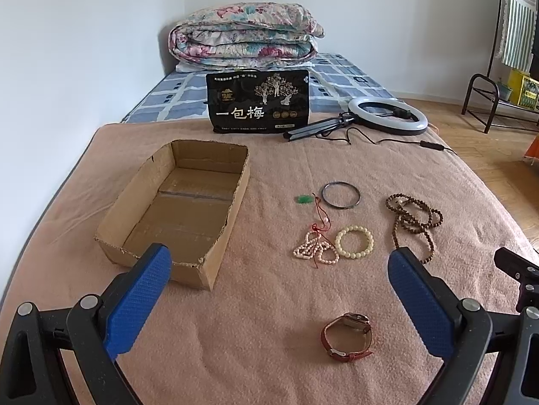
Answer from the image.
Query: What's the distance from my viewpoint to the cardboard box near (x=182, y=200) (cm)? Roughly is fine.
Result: 43 cm
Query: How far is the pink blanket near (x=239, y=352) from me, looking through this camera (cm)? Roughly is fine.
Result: 24 cm
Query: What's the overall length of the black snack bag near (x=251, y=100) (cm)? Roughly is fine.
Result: 24 cm
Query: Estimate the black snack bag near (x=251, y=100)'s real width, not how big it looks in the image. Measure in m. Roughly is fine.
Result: 0.15 m
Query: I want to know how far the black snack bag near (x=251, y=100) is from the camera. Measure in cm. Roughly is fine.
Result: 59 cm
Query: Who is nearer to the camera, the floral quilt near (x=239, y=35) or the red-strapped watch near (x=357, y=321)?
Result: the red-strapped watch
